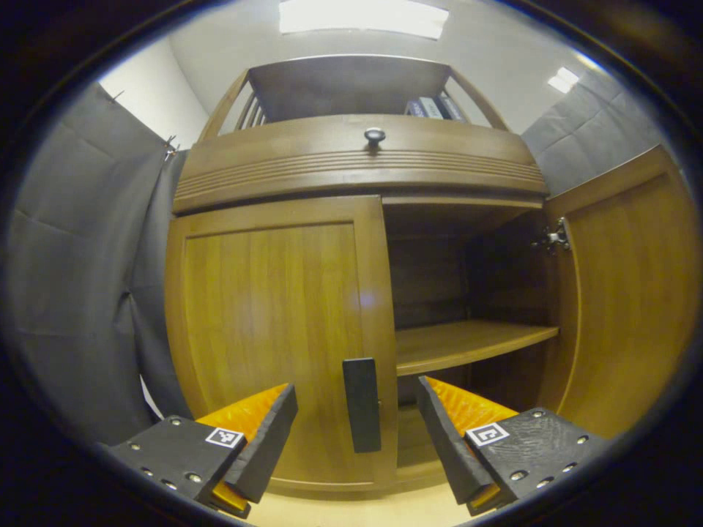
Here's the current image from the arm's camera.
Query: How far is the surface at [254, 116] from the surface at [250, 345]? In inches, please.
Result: I get 30.6 in.
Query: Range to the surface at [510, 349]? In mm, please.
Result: Estimated at 252 mm.
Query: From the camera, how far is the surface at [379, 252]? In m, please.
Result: About 0.267 m from the camera.
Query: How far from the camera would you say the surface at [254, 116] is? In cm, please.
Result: Somewhere near 58.6 cm.
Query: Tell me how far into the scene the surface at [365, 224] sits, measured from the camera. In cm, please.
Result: Looks like 26.8 cm.
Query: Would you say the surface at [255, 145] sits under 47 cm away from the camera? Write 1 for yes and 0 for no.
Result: 1
